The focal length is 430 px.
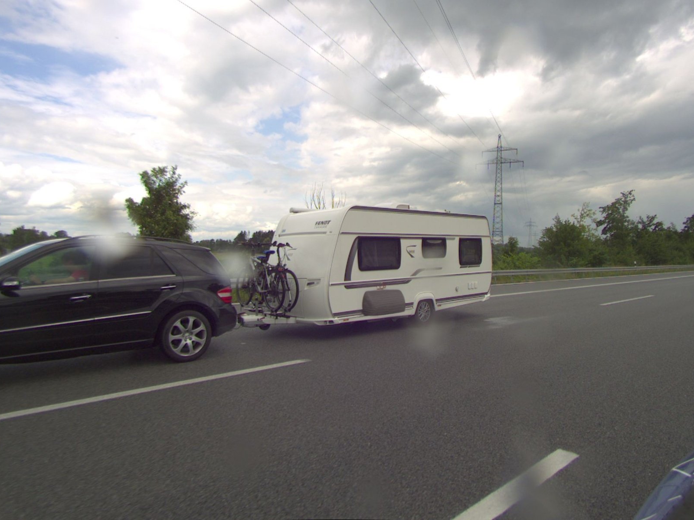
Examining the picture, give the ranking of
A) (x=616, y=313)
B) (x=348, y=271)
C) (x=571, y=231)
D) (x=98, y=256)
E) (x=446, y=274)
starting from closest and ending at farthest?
(x=98, y=256)
(x=348, y=271)
(x=446, y=274)
(x=616, y=313)
(x=571, y=231)

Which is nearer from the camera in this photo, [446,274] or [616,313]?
[446,274]

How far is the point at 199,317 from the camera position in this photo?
6.26m

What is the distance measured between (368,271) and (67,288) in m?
4.87

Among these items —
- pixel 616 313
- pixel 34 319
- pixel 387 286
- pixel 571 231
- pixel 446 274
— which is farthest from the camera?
pixel 571 231

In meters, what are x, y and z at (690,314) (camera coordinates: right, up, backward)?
(8.88, -1.37, -11.29)

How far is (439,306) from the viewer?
386 inches

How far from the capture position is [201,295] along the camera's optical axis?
6310 mm

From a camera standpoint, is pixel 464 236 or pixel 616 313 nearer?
pixel 464 236

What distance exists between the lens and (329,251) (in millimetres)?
8278

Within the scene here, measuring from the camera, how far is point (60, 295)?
205 inches

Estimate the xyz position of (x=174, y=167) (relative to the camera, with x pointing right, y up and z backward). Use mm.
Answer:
(-8148, 4224, -20144)

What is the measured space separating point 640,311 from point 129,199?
20.7 meters

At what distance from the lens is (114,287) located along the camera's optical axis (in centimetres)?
553

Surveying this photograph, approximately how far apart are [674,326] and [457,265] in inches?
184

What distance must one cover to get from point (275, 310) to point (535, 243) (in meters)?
43.3

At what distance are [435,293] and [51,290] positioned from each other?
715 centimetres

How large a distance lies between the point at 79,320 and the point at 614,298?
54.1 ft

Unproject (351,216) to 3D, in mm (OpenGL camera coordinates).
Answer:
(80, 815, -8335)

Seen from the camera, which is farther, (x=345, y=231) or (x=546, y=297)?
(x=546, y=297)

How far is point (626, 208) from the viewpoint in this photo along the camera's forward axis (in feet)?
241

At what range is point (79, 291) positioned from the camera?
5276 mm

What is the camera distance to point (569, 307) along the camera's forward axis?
12680 millimetres
